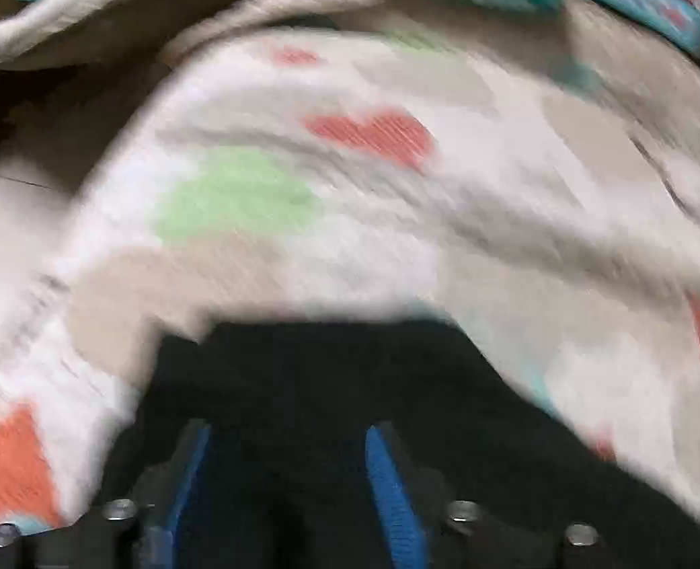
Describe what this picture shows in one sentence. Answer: A gripper with two blue-lined fingers is over a piece of black fabric, which lies on a pale cloth patterned with colourful shapes, including a red heart-like one and a green one.
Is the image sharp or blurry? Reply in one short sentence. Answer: The image is rather blurry and soft.
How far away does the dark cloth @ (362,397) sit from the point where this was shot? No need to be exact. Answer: 18 cm
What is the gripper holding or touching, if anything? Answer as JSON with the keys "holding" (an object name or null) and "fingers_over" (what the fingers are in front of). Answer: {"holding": null, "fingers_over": "black fabric"}
